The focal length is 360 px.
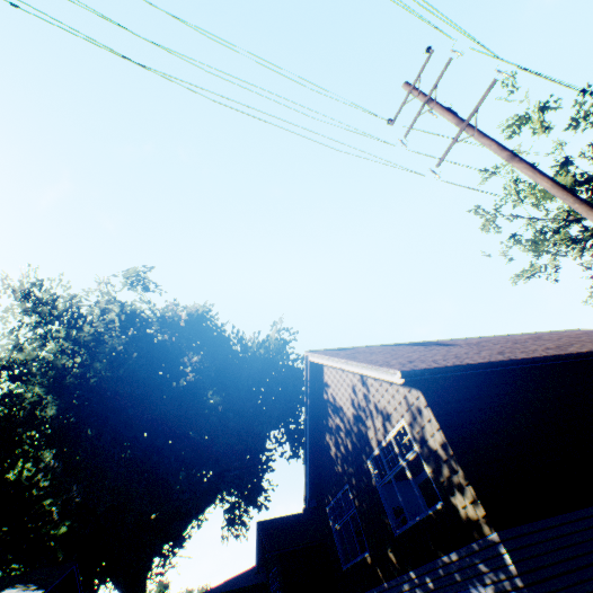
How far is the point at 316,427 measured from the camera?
53.7ft

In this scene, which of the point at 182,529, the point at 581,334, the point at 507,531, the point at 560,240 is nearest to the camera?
the point at 507,531

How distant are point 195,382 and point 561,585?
26.0 m

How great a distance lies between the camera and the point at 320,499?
16189 millimetres

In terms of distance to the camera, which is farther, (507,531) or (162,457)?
(162,457)

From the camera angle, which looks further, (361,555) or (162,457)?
(162,457)

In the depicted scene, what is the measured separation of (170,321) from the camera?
1236 inches

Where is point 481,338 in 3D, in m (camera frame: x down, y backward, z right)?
(2.01, -18.05, 8.83)

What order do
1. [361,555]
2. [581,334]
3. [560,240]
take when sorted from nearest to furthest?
[361,555] → [581,334] → [560,240]

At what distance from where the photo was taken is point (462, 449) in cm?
857

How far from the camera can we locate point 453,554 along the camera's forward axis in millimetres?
8620

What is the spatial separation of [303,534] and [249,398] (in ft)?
35.4

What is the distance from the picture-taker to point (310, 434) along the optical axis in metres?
16.1

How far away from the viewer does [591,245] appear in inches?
964

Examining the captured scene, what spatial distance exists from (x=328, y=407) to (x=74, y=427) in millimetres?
19615

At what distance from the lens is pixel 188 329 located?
109 ft

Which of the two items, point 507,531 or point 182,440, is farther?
point 182,440

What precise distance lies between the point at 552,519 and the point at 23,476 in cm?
3269

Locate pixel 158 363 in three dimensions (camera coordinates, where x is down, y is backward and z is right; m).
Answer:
(5.36, -28.64, -11.14)

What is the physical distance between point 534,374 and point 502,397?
1641 millimetres

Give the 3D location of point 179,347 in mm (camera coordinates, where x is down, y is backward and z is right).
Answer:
(4537, -31745, -10446)

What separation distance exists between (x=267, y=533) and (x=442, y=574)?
763 inches

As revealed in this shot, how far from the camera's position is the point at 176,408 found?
84.1 feet
